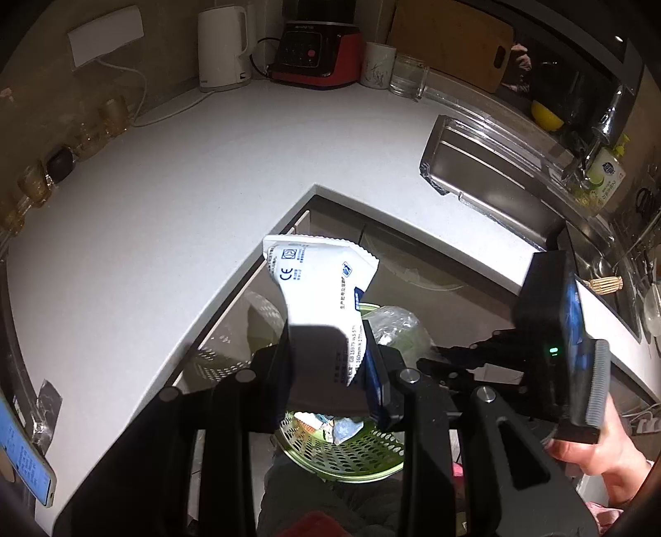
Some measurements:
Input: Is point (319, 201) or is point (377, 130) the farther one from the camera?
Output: point (377, 130)
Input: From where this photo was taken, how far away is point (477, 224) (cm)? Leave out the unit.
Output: 28.9
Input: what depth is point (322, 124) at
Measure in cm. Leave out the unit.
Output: 39.4
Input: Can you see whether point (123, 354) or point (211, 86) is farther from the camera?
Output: point (211, 86)
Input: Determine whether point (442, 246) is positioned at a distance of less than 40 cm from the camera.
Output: Yes
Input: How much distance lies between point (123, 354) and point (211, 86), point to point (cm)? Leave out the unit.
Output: 65.3
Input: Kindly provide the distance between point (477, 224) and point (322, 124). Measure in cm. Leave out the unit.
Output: 30.2
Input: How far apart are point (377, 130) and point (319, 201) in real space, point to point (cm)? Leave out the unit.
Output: 20.7
